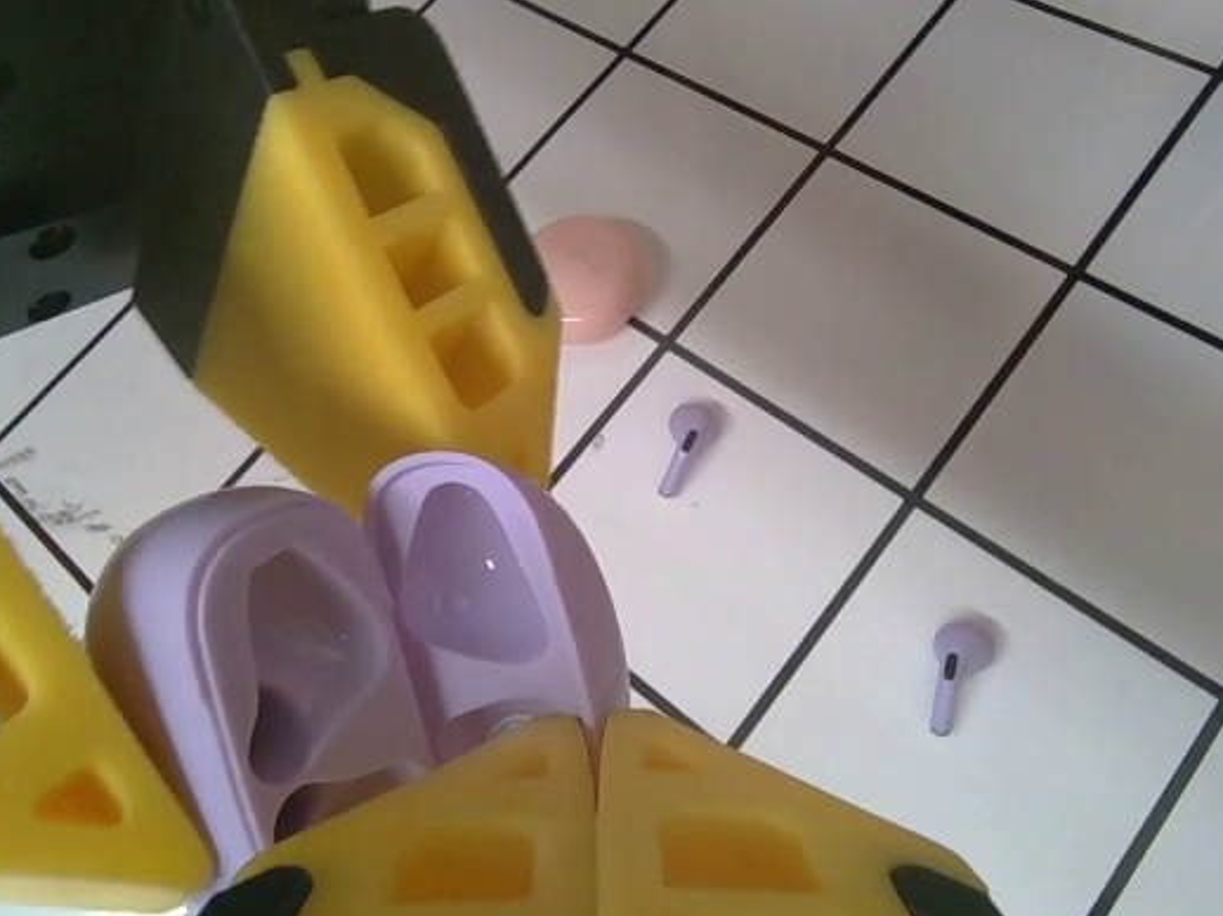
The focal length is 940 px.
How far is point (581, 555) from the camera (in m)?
0.089
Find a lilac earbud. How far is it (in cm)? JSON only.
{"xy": [962, 645], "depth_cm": 27.1}
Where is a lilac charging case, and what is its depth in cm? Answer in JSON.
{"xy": [296, 657], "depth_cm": 8.2}
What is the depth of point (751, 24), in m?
0.386
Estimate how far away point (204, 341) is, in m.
0.127
